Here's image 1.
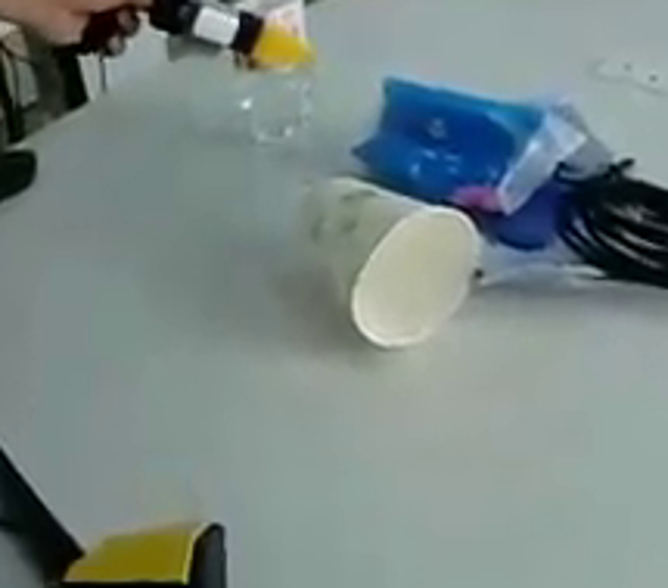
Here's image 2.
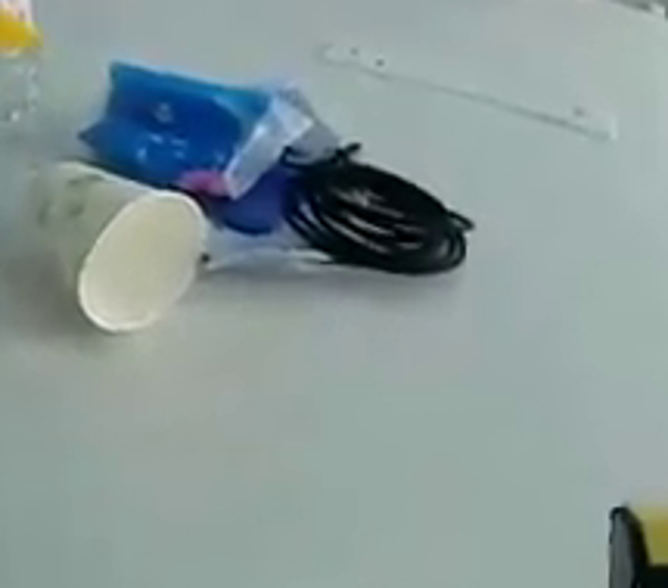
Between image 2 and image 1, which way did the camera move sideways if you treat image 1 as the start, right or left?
right
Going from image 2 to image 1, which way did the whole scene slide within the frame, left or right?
right
